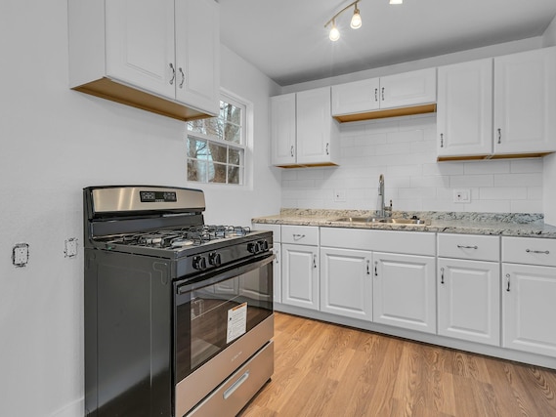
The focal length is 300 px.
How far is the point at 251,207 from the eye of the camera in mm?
3029

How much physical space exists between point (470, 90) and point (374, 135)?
2.98 feet

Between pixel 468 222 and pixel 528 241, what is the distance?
26.8 inches

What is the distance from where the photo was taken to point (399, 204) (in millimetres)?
2969

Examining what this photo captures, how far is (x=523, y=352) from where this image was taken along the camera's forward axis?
2015 millimetres

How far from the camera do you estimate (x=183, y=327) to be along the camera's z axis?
120 cm

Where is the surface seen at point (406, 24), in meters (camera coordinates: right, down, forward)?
(0.99, -1.43, 2.31)

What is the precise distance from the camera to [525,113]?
87.2 inches

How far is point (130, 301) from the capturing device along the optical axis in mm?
1290

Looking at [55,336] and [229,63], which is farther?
[229,63]

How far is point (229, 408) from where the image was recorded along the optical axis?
1478 mm

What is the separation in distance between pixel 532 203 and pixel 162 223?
113 inches

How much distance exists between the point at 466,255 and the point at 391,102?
4.77 ft

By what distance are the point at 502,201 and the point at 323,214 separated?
1.63 m

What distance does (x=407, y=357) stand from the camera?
214 centimetres

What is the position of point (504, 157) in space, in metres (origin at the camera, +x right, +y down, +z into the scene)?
(1.91, -0.43, 2.49)

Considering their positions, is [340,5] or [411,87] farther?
[411,87]

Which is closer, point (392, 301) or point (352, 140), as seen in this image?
point (392, 301)

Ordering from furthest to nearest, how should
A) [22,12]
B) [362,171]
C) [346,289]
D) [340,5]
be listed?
1. [362,171]
2. [346,289]
3. [340,5]
4. [22,12]

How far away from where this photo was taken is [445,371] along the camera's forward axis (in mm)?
1959

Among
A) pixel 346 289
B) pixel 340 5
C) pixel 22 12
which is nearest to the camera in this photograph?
pixel 22 12

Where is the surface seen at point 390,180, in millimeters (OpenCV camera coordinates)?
(1139, -288, 3019)

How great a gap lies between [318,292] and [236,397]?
4.33 ft
